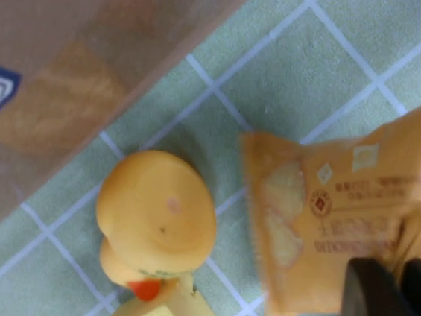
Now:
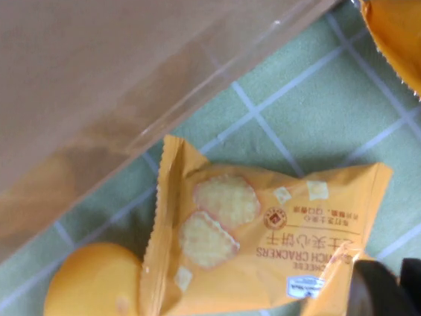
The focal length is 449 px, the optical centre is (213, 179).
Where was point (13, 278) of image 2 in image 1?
[68, 194]
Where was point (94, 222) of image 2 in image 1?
[143, 134]
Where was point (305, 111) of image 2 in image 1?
out of view
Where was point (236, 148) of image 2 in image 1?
[290, 45]
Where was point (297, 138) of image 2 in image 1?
[360, 27]
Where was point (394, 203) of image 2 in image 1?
out of view
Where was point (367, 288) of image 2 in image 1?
on the gripper
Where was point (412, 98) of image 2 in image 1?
out of view
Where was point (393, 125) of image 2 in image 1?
out of view
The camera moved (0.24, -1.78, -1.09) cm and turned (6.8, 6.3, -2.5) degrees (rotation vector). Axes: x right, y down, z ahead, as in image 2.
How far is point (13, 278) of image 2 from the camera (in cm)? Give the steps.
Same point in image 1: (68, 194)
Lens distortion: small
With the camera's turn undone = (68, 194) rotated by (-6.8, -6.3, 2.5) degrees = (8, 242)
Shift in y = 242 - 278 = -36 px
Pixels from centre = 242 - 179 = 63 px
Depth = (focal length * move down - pixels from centre * move ahead) / shift = (449 * (-1.78) - 63 * (-1.09)) / (-36) = (-799.22 - (-68.67)) / (-36) = -730.55 / (-36) = 20.3 cm
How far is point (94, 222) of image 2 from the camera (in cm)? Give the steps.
Same point in image 1: (143, 134)
Lens distortion: small
With the camera's turn undone = (143, 134) rotated by (-6.8, -6.3, 2.5) degrees = (93, 183)
Shift in y = 183 - 222 = -39 px
Pixels from centre = 183 - 179 = 4 px
Depth = (focal length * move down - pixels from centre * move ahead) / shift = (449 * (-1.78) - 4 * (-1.09)) / (-39) = (-799.22 - (-4.36)) / (-39) = -794.86 / (-39) = 20.4 cm
